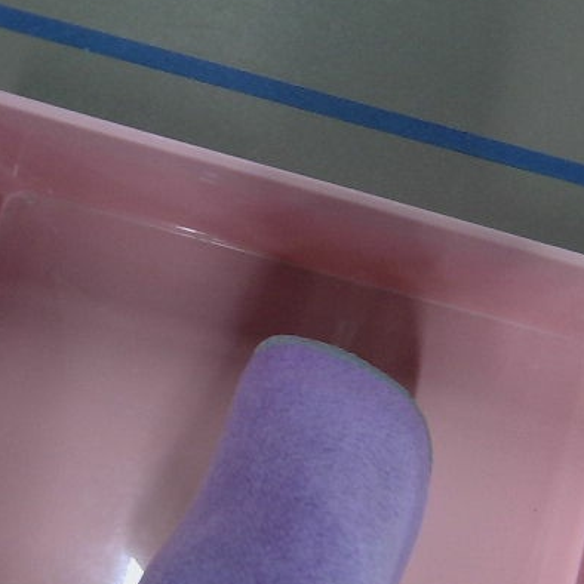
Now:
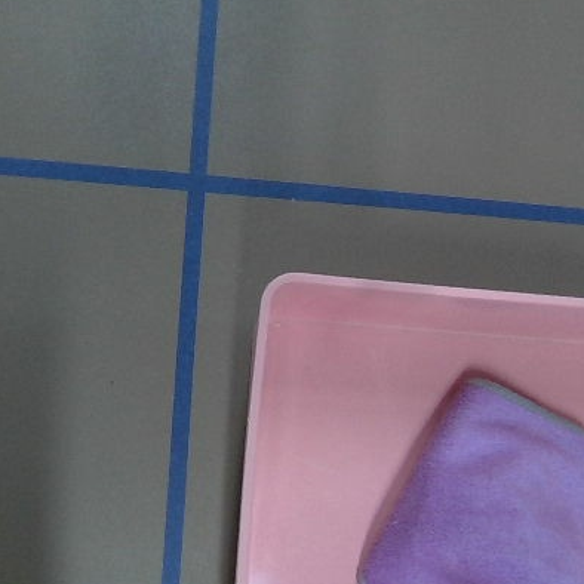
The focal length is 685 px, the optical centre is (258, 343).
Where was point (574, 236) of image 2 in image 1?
[450, 163]
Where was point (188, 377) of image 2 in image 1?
out of view
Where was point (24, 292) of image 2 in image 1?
out of view
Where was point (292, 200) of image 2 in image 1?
[85, 50]
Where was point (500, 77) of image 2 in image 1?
out of view
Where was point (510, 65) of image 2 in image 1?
out of view
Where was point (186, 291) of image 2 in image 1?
out of view
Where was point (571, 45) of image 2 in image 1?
out of view
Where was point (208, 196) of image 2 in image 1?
out of view
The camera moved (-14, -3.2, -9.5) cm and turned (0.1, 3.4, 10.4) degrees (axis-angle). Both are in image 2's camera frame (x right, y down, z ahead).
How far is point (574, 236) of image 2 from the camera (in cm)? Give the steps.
Match in image 1: (450, 163)
Lens distortion: small
Without the rotation = (450, 163) rotated by (-0.1, -3.4, -10.4) degrees = (372, 139)
Shift in x = 372 - 574 = -202 px
Pixels from centre = 372 - 258 = 114 px
Depth = (focal length * move right - pixels from centre * move ahead) / shift = (685 * (-14) - 114 * (-9.5)) / (-202) = (-9590 - (-1083)) / (-202) = -8507 / (-202) = 42.1 cm
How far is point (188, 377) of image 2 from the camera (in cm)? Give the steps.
Match in image 1: out of view, so can't triangulate
Depth by eye ≈ 39.1 cm
